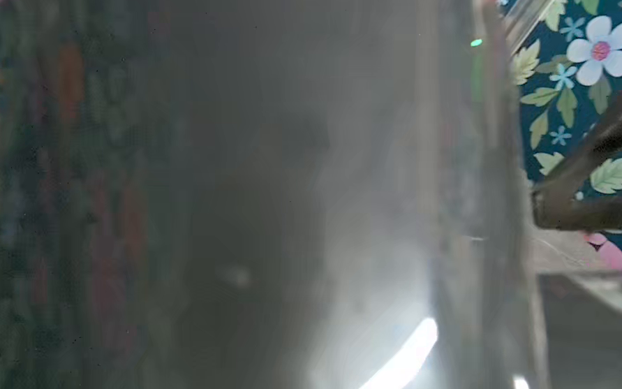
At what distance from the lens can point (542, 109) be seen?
816 mm

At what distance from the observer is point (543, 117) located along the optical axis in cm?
81.8

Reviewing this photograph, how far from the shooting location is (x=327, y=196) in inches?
1.97

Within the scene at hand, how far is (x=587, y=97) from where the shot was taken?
76.7 cm

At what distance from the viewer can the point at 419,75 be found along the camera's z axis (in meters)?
0.056

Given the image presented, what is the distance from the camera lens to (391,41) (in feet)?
0.179

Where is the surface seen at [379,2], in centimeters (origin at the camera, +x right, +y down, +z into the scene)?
(0.7, -2.0, 5.4)

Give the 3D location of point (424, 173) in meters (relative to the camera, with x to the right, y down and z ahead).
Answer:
(0.012, -0.002, 0.055)

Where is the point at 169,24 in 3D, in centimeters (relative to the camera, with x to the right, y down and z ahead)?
(-1.5, -1.7, 4.9)

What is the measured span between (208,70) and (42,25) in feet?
0.071

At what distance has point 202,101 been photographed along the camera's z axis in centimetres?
4.9

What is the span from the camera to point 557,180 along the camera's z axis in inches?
8.14

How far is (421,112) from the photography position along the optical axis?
0.182 ft
